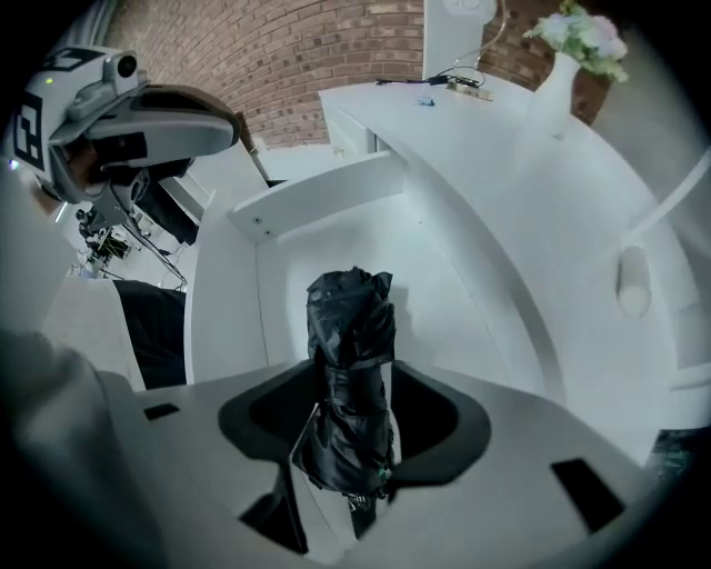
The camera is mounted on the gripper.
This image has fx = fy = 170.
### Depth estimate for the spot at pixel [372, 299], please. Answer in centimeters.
12.2 cm

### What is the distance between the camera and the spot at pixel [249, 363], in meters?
0.168 m

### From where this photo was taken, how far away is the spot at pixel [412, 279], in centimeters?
21.6 cm

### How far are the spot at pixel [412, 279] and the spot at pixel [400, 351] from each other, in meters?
0.093 m

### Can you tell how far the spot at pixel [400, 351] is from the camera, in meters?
0.185 m

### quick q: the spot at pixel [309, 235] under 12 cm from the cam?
no

